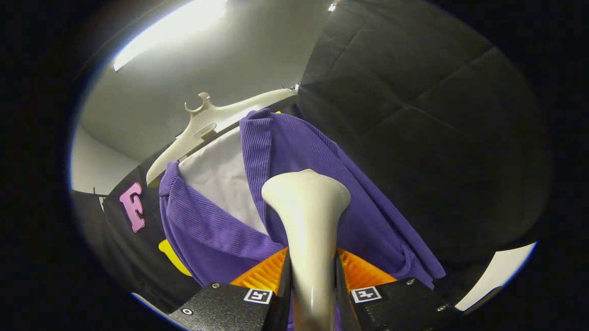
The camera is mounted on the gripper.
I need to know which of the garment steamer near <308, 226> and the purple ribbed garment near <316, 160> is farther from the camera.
The purple ribbed garment.

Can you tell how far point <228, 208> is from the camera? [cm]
Somewhere near 22.3 centimeters.

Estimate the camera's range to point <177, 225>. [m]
Roughly 0.181 meters.

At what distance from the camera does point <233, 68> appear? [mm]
The depth is 1735 millimeters.

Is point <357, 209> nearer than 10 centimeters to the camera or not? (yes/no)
no

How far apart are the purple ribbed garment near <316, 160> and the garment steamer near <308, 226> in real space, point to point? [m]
Around 0.132 meters.

